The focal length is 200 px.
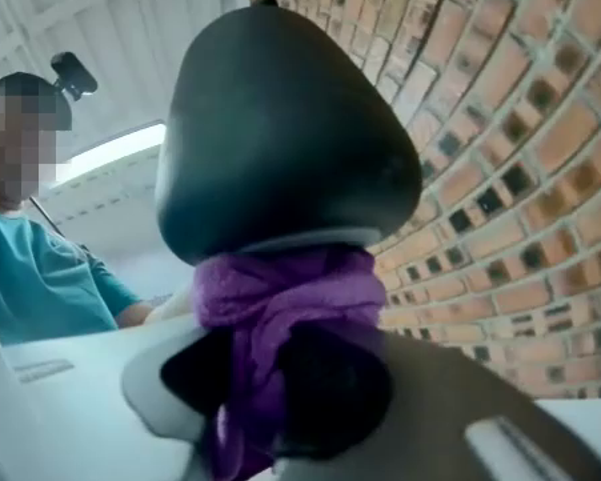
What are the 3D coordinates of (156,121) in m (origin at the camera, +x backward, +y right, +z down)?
(-0.995, -0.967, -0.804)

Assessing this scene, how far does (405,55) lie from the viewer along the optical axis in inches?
11.17

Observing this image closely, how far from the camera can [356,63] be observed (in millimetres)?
386

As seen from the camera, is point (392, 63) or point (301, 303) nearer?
point (301, 303)

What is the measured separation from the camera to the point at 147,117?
1.21m

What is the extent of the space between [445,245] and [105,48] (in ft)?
6.60

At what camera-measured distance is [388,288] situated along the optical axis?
0.65m

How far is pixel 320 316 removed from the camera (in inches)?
3.50

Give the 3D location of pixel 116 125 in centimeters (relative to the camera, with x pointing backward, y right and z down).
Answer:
(-109.3, -155.7, -96.1)

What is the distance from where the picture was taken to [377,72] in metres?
0.36

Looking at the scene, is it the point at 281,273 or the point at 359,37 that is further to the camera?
the point at 359,37

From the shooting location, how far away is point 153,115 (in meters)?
1.22

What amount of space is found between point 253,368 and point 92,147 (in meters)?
1.75

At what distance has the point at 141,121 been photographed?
3.959 feet

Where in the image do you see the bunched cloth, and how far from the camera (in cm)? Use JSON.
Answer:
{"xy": [279, 304], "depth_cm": 8.7}

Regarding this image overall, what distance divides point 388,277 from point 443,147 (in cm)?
41.1

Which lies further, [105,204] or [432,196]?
[105,204]

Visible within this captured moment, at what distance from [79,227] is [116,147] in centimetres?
187.2
